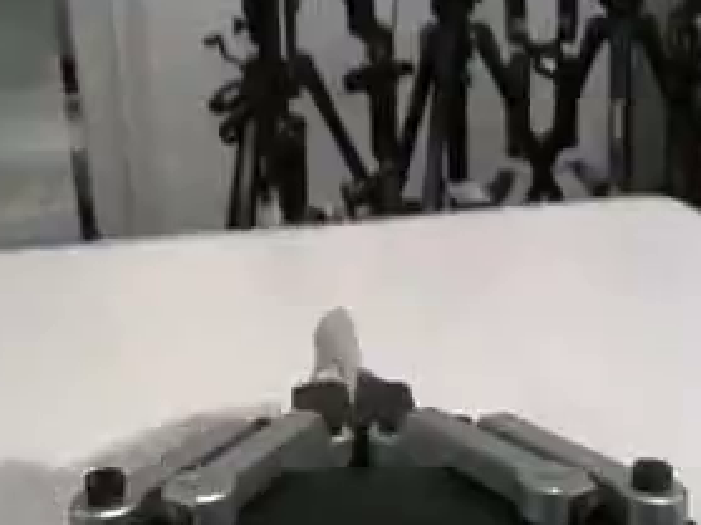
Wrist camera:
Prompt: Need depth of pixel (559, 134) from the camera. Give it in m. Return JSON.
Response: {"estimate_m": 1.37}

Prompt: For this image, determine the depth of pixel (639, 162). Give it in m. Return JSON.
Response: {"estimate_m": 1.23}

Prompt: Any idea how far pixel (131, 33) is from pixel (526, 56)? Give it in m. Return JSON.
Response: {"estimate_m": 0.70}

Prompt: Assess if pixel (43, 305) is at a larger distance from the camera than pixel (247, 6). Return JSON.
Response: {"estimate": false}

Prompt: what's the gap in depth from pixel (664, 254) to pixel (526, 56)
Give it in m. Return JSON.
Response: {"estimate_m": 0.75}

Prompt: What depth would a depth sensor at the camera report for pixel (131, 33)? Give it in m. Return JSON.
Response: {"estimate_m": 1.47}

